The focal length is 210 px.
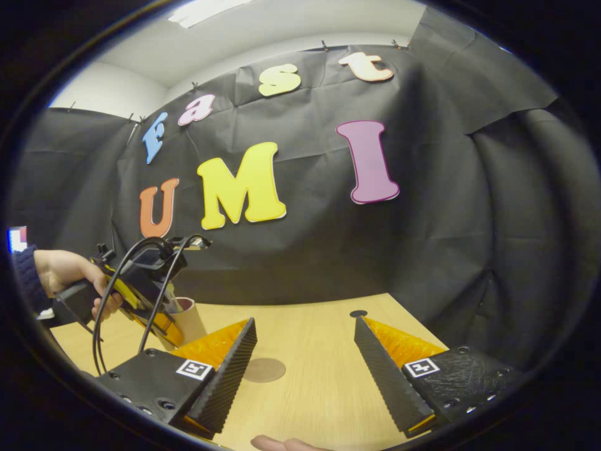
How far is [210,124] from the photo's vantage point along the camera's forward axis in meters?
0.766

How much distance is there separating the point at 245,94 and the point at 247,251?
80.7cm

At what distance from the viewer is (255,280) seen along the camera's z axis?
689 mm

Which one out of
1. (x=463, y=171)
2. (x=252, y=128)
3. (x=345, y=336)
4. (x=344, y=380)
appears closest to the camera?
(x=344, y=380)

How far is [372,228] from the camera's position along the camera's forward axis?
588 mm

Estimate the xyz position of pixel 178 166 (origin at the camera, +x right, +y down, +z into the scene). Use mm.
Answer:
(-585, -324, 800)

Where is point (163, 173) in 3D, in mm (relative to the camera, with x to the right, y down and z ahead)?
(-709, -306, 830)

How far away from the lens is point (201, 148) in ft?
2.505

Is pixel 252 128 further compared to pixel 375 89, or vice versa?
pixel 252 128

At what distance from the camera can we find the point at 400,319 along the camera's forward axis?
1.385 feet

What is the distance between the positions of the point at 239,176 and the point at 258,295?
19.71 inches

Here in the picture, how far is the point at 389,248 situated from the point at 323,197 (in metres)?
0.277

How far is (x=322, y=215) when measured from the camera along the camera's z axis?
2.006 feet

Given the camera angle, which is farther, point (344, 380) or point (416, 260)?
point (416, 260)

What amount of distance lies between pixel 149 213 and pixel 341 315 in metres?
1.028

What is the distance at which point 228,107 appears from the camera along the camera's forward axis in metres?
0.760

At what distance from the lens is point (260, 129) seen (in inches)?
27.52

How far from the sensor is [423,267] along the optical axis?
543 millimetres

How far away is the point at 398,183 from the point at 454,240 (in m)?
0.277

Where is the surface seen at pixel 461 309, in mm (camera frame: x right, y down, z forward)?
(568, 333, 483)

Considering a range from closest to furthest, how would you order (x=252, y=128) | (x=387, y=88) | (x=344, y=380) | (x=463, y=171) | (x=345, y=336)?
(x=344, y=380) → (x=345, y=336) → (x=463, y=171) → (x=387, y=88) → (x=252, y=128)

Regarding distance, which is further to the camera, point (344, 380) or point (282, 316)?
point (282, 316)

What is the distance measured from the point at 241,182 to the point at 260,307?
527 mm
